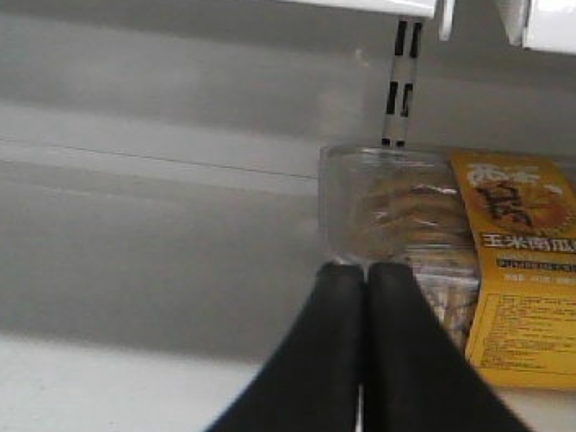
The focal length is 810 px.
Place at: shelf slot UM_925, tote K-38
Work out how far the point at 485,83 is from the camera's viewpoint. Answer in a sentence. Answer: Its depth is about 23.4 in.
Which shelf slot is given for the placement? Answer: Shelf slot UM_925
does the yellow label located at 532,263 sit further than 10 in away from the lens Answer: yes
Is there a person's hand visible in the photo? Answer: No, there is no person's hand in view.
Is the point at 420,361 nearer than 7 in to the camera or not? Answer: yes
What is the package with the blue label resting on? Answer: The package's label is yellow-orange rather than blue, and it is resting on a white shelf.
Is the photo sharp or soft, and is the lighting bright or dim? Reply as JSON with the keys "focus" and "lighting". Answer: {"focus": "soft", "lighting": "dim"}
